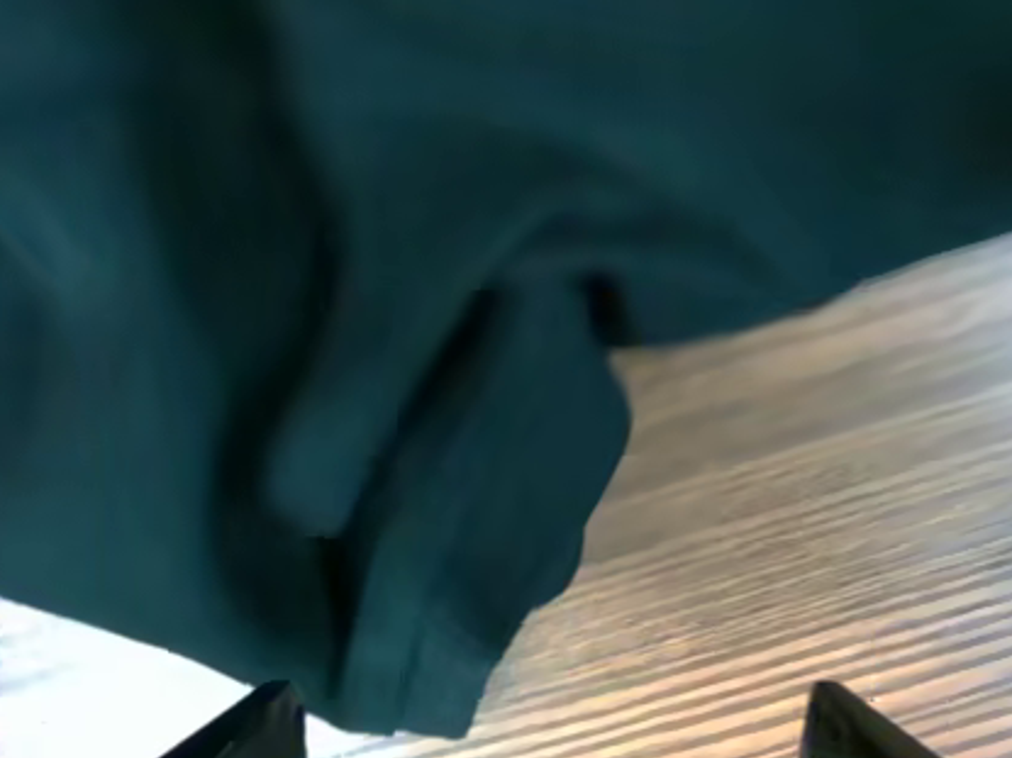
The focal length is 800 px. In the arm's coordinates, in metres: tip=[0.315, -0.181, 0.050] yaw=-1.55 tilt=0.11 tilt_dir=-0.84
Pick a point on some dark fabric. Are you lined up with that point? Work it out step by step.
Dark fabric: pixel (230, 254)
Spot straight below the gripper: (529, 503)
Offset right in the picture ≈ -0.049 m
Offset up in the picture ≈ 0.046 m
Picture right, in the arm's axes = (cos(yaw), sin(yaw)) = (cos(-1.55), sin(-1.55)) = (0.021, -1.000)
Picture up, in the arm's axes = (-sin(yaw), cos(yaw)) = (1.000, 0.021)
Move = offset right × picture right + offset up × picture up = -0.049 × (0.021, -1.000) + 0.046 × (1.000, 0.021) = (0.045, 0.050) m
New position = tip + move = (0.315, -0.181) + (0.045, 0.050) = (0.360, -0.131) m
Distance to move = √(0.045² + 0.050²) = 0.067 m
Lined up (within 0.02 m)? 0.067 ≥ 0.02, so no
